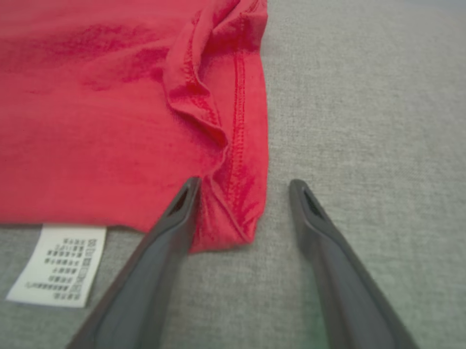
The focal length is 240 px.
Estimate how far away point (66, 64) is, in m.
0.14
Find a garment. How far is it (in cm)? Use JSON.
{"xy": [59, 120], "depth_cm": 11.4}
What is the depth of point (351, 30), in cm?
18.8
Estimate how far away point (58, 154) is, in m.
0.11
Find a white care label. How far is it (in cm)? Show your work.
Position in the image: (57, 264)
Edges: (45, 305), (68, 225)
Apparent size = √((68 - 45)² + (305 - 225)²) = 83 px
Physical size ≈ 3.1 cm
Depth = focal length · physical size / apparent size = 240 · 3.1 / 83 = 9.0 cm
